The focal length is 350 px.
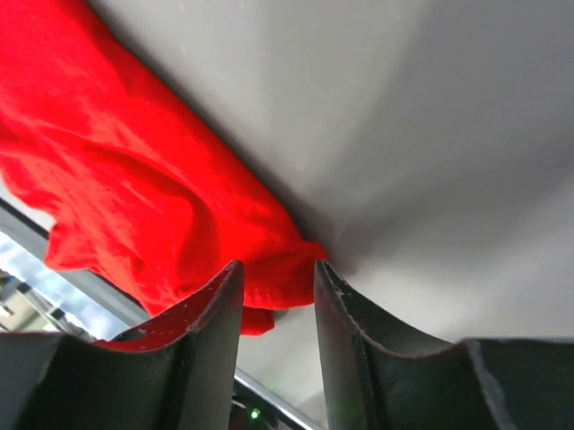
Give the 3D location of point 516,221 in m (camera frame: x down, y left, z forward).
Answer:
(0.001, -0.068, 0.103)

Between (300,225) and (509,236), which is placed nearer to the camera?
(509,236)

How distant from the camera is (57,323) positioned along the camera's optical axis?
0.990 m

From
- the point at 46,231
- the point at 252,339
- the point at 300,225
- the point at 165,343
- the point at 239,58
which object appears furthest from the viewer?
the point at 46,231

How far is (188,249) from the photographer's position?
171mm

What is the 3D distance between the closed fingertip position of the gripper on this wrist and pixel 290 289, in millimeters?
15

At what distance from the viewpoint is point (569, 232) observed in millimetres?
97

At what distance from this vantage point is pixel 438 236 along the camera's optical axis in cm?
12.2

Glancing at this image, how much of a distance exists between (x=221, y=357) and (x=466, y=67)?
9.5cm

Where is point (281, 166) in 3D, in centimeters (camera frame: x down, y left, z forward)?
(-2.0, 0.2, 13.9)

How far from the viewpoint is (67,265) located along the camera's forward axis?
36.9cm

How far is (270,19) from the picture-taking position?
0.329 ft

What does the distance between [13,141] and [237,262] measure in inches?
7.49

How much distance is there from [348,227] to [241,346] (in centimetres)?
23.0

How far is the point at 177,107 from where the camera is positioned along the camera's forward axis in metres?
0.138

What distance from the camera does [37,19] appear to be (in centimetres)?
13.5

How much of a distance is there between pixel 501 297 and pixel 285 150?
3.75 inches

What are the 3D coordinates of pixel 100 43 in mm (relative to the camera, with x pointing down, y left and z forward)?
(-67, 71, 133)

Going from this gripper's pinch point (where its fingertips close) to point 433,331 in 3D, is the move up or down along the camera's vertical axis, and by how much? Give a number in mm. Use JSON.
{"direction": "down", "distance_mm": 32}

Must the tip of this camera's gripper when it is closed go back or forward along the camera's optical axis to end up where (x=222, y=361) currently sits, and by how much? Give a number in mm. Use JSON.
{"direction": "back", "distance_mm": 55}

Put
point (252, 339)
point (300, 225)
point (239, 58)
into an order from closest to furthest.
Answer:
point (239, 58), point (300, 225), point (252, 339)

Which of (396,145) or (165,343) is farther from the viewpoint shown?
(396,145)

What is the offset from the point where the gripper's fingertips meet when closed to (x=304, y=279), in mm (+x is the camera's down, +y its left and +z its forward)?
(8, -12, 9)

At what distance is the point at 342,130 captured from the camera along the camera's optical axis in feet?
0.371

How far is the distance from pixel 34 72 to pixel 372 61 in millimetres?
147

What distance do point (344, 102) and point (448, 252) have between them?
6.5cm

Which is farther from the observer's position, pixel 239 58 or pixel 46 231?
pixel 46 231
